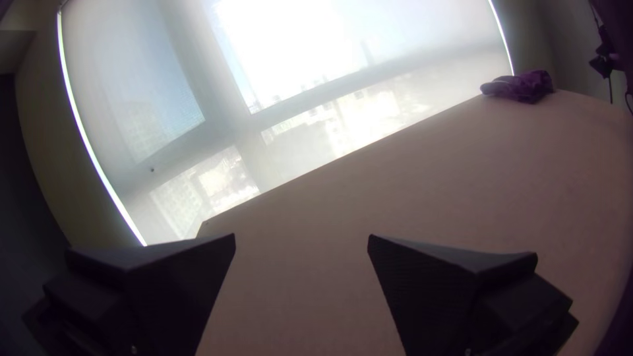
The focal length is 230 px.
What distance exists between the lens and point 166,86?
0.572 meters

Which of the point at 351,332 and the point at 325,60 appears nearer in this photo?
the point at 351,332

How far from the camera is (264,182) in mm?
718

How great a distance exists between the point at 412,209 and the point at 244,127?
0.545 metres

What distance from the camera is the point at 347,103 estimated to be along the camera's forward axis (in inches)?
26.76

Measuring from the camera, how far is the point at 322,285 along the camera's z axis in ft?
0.706

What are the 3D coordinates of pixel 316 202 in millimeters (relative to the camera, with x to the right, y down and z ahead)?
(26, 32, 370)

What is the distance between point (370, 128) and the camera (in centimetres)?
70.9

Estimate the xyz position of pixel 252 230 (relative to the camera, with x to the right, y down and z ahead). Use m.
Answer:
(-0.081, 0.081, 0.371)

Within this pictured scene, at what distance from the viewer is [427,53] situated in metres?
0.651

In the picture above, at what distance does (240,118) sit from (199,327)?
645mm

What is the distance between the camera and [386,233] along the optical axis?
0.241 metres

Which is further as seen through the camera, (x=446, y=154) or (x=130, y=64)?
(x=130, y=64)

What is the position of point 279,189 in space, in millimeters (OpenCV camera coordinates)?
(-45, 15, 479)

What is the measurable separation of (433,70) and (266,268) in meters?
0.859

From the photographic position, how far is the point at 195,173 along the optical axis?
0.675 metres

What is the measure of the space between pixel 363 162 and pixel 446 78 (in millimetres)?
630

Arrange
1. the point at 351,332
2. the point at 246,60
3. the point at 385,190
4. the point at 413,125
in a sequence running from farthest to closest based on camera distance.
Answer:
the point at 246,60, the point at 413,125, the point at 385,190, the point at 351,332

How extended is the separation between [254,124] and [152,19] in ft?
1.773

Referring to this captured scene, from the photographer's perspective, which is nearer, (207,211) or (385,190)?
(385,190)

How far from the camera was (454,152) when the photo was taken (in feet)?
1.034

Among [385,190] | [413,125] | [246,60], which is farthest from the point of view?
[246,60]

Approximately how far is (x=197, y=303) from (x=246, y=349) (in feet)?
0.502
